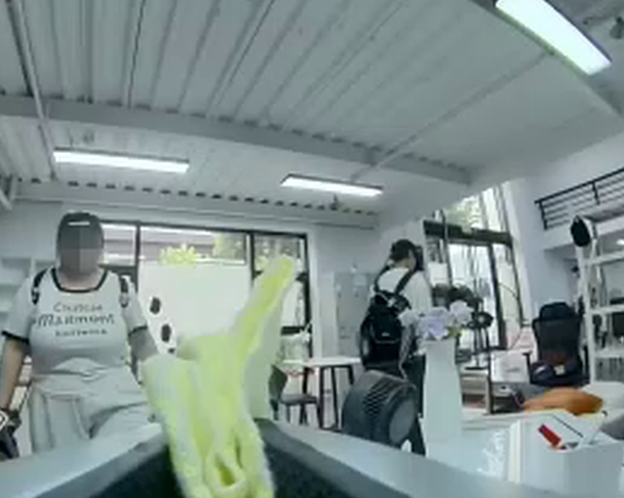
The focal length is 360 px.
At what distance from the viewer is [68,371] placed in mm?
1019

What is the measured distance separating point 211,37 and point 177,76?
1.541 feet

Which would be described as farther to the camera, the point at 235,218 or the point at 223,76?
the point at 235,218

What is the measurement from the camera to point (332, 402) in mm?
4235

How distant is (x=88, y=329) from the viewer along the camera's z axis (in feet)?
3.533

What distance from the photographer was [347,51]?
7.937 ft

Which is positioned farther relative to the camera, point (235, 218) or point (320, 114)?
point (235, 218)

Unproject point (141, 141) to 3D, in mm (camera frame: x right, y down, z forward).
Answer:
(-1635, -1072, 3205)

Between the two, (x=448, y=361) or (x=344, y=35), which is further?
(x=344, y=35)

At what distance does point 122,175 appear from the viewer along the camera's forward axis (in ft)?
12.636

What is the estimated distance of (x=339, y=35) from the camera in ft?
7.401

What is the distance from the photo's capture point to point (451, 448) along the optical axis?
0.780 m

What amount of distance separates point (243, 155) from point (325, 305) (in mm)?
2515

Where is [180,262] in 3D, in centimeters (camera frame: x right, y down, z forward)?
(-176.0, 18.7, 467.4)

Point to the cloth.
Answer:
[228,419]

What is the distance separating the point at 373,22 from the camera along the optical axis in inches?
85.39

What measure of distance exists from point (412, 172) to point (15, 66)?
3.964 meters

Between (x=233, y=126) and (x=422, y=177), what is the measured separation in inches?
90.48
